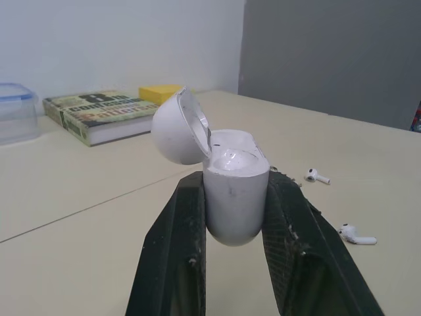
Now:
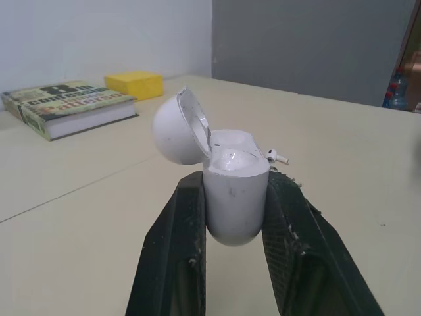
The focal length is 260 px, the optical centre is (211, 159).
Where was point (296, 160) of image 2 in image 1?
[337, 181]
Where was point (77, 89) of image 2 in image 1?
[113, 98]
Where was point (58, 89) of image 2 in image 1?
[95, 97]
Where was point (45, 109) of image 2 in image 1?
[86, 116]
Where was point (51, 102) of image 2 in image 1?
[91, 109]
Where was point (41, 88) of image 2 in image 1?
[79, 96]
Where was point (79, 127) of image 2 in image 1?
[118, 135]
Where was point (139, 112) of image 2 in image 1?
hidden
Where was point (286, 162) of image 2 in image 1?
[327, 182]
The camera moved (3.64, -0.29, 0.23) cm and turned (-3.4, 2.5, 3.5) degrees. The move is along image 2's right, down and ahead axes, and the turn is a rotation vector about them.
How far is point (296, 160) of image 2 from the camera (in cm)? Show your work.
Match in image 1: (337, 181)
Lens distortion: small
With the camera's turn undone = (337, 181) rotated by (3.4, -2.5, -3.5) degrees = (324, 158)
Parallax in x = 324 - 296 = 28 px
Pixels from centre = 324 - 211 = 113 px
Depth = (focal length · move right - pixels from centre · move ahead) / parallax = (260 · 3.64 - 113 · 0.23) / 28 = (946.4 - 25.99) / 28 = 920.41 / 28 = 32.9 cm
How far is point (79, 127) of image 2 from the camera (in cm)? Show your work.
Match in image 1: (118, 135)
Lens distortion: small
With the camera's turn undone = (118, 135) rotated by (3.4, -2.5, -3.5) degrees = (103, 125)
Parallax in x = 103 - 79 = 24 px
Pixels from centre = 103 - 211 = -108 px
Depth = (focal length · move right - pixels from centre · move ahead) / parallax = (260 · 3.64 - (-108) · 0.23) / 24 = (946.4 - (-24.84)) / 24 = 971.24 / 24 = 40.5 cm
